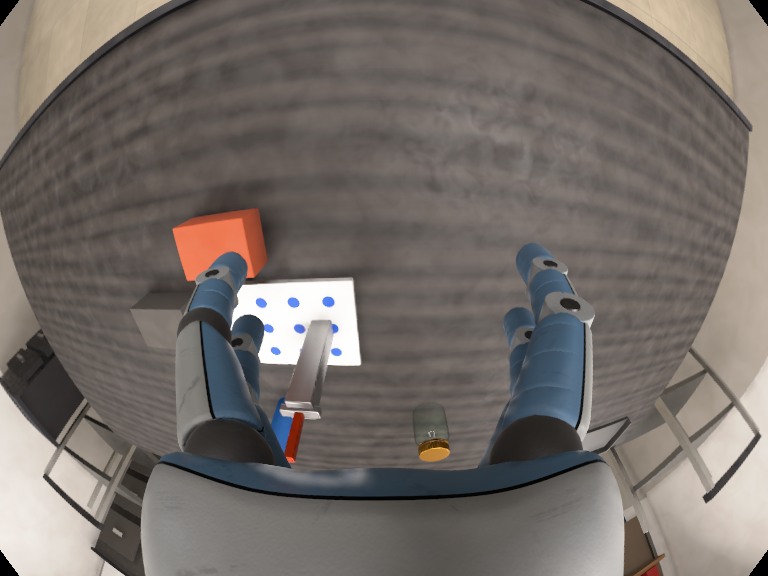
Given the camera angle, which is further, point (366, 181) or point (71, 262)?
point (71, 262)

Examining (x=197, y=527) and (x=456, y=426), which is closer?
(x=197, y=527)

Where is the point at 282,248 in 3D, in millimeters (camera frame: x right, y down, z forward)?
(-133, -52, 348)

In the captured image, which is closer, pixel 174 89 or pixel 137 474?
pixel 174 89

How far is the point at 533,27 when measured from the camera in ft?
0.67

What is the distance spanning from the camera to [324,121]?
0.899ft

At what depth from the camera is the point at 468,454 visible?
61.5 centimetres

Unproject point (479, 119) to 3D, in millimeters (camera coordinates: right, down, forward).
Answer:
(111, -196, 272)

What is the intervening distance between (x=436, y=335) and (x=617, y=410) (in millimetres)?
727

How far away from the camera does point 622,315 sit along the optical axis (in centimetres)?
41.2

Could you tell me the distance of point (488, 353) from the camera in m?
0.44

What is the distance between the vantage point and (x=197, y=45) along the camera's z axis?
205 millimetres

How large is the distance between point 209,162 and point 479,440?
2.486 feet

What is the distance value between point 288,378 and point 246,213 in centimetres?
30.1

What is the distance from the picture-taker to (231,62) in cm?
22.6

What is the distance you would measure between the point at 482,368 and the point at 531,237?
0.789 ft

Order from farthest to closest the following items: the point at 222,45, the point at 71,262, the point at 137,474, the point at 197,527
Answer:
the point at 137,474
the point at 71,262
the point at 222,45
the point at 197,527

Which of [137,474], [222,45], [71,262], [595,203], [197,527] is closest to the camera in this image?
[197,527]

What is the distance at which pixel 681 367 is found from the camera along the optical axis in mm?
1609

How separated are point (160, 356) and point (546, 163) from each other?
2.518 feet

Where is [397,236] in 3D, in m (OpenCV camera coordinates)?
(0.017, -0.064, 0.343)

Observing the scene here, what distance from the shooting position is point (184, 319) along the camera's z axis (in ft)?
0.23

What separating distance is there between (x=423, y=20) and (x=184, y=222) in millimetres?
388
